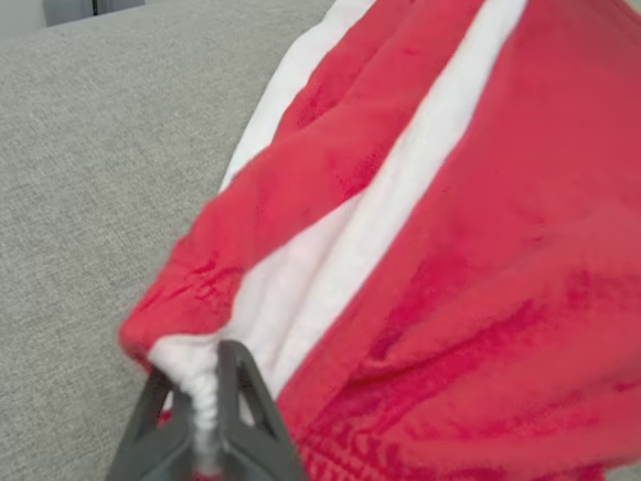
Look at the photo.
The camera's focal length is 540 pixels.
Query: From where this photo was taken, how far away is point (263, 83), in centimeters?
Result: 24.7
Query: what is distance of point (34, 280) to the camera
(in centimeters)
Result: 15.1
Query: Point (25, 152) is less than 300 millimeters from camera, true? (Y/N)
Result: Y.
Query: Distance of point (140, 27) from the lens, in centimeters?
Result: 27.8
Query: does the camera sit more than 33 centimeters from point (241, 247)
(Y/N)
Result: N.
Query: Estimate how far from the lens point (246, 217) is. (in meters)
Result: 0.148
